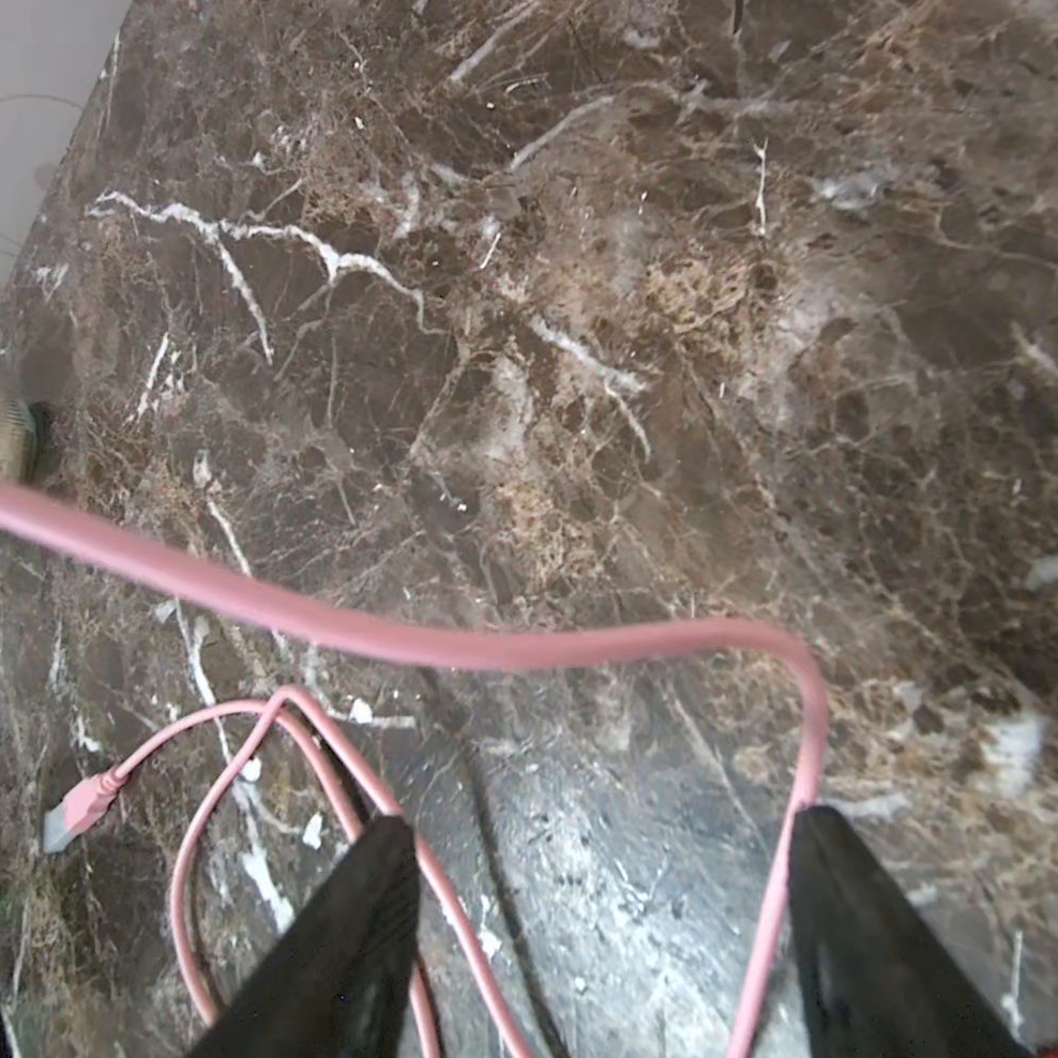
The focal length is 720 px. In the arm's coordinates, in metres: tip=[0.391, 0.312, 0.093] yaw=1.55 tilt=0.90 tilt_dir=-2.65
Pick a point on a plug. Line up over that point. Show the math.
Plug: at (95, 790)
Where the gripper would land: (787, 771)
Error right in the image ≈ -0.283 m
Error up in the image ≈ -0.022 m
Image right, in the arm's axes = (cos(yaw), sin(yaw)) = (cos(1.55), sin(1.55)) = (0.021, 1.000)
Image up, in the arm's axes = (-sin(yaw), cos(yaw)) = (-1.000, 0.021)
Move = error right * image right + error up * image up = -0.283 * (0.021, 1.000) + (-0.022) * (-1.000, 0.021) = (0.016, -0.283) m
Goal = tip + move = (0.391, 0.312) + (0.016, -0.283) = (0.407, 0.029) m
Length of the move = sqrt(0.016^2 + (-0.283)^2) = 0.283 m
Already lined up (within 0.02 m)? 0.283 >= 0.02, so no
